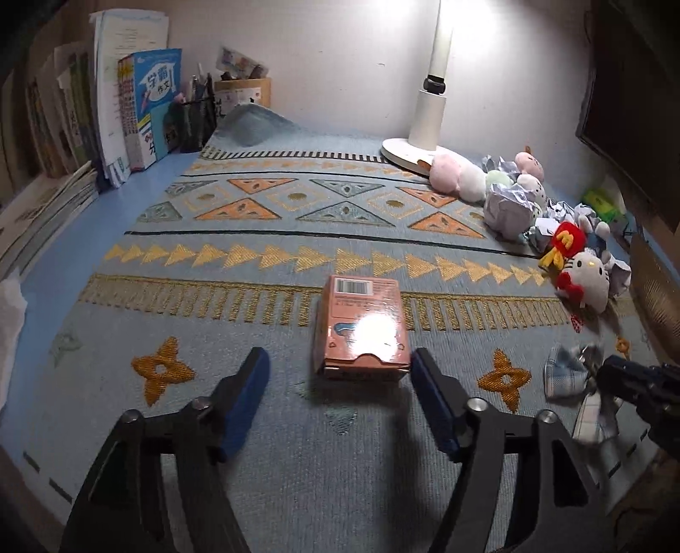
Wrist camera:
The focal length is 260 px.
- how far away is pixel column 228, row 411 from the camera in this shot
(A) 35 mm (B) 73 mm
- B
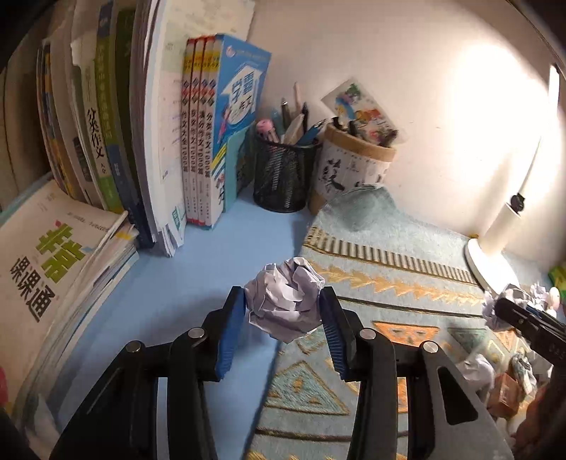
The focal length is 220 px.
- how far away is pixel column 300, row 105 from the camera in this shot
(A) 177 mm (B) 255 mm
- B
